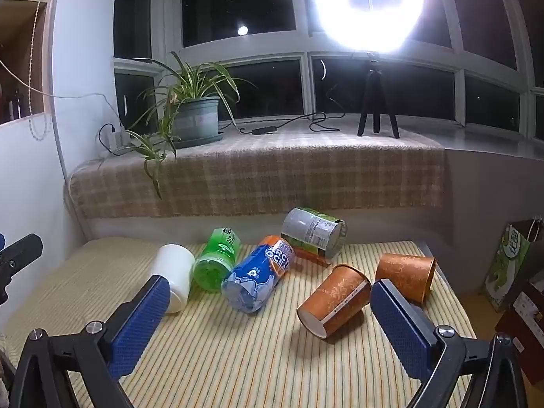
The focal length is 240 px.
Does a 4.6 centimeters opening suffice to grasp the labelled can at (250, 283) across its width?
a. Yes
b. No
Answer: b. No
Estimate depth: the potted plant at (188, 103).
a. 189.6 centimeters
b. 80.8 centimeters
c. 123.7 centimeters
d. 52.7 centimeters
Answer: d. 52.7 centimeters
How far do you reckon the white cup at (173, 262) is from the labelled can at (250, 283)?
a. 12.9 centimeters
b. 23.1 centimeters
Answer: a. 12.9 centimeters
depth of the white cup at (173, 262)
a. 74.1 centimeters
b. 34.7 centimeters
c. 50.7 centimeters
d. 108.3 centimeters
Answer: b. 34.7 centimeters
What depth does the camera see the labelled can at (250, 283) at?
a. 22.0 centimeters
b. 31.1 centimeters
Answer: b. 31.1 centimeters
